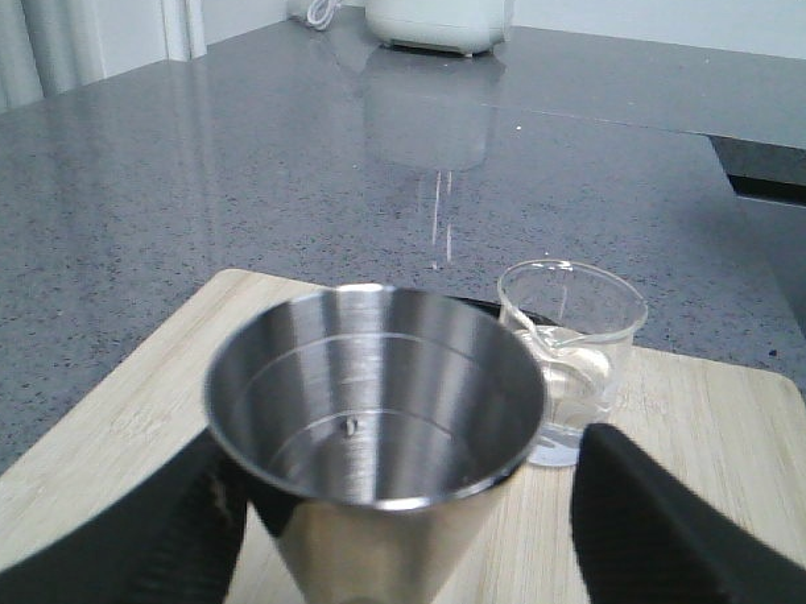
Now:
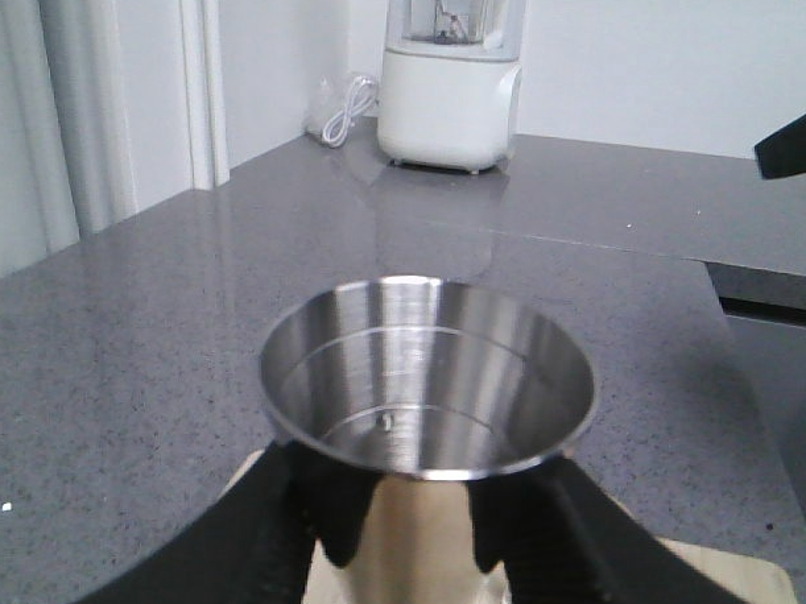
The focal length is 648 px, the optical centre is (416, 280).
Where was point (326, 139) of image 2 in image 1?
[311, 21]
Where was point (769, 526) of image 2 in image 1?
[773, 353]
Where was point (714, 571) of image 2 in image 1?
[714, 378]
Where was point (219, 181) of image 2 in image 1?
[195, 54]
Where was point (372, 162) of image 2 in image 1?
[360, 44]
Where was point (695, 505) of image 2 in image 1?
[694, 333]
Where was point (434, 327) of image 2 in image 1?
moved
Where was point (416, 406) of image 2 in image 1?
moved
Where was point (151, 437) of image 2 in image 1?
[112, 263]
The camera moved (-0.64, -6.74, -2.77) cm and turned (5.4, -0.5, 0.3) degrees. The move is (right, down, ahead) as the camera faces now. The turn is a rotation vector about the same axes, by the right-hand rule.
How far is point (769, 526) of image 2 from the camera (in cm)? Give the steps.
Same point in image 1: (773, 353)
Lens distortion: small
Without the rotation = (773, 353) rotated by (-5.4, 0.5, -0.3) degrees = (786, 414)
Disparity in y = 414 − 526 = -112 px
Pixels from centre = 414 − 280 = 134 px
Depth = (focal length × move down − pixels from centre × move ahead) / disparity = (648 × (-6.74) − 134 × (-2.77)) / (-112) = (-4367.52 − (-371.18)) / (-112) = -3996.34 / (-112) = 35.7 cm
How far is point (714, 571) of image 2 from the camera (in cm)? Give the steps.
Same point in image 1: (714, 378)
Lens distortion: small
Without the rotation = (714, 378) rotated by (-5.4, 0.5, -0.3) degrees = (727, 440)
Disparity in y = 440 − 571 = -131 px
Pixels from centre = 440 − 280 = 160 px
Depth = (focal length × move down − pixels from centre × move ahead) / disparity = (648 × (-6.74) − 160 × (-2.77)) / (-131) = (-4367.52 − (-443.2)) / (-131) = -3924.32 / (-131) = 30.0 cm
